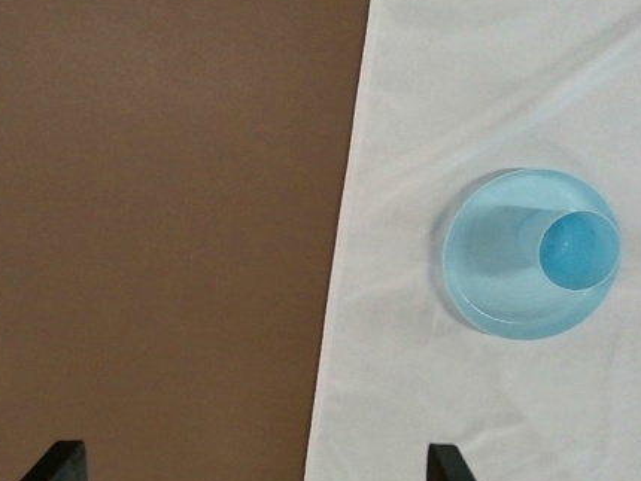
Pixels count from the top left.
The spot at pixel (588, 434) is at a depth of 67 cm.
distance from the spot at pixel (131, 164) to the spot at pixel (439, 203) is roughly 33 cm
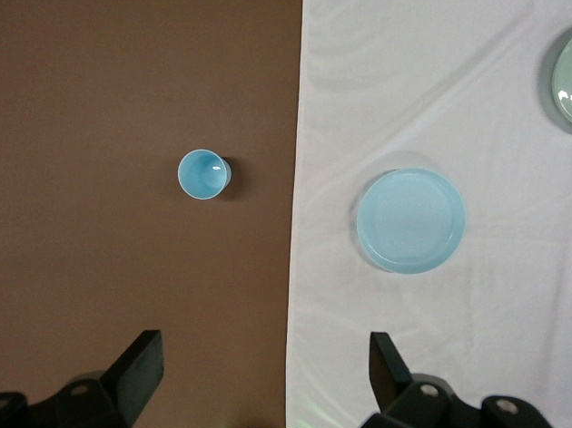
The spot at pixel (34, 249) is at a depth of 65 cm.
distance from the spot at pixel (311, 110) to the spot at pixel (551, 72) is roughly 40 cm
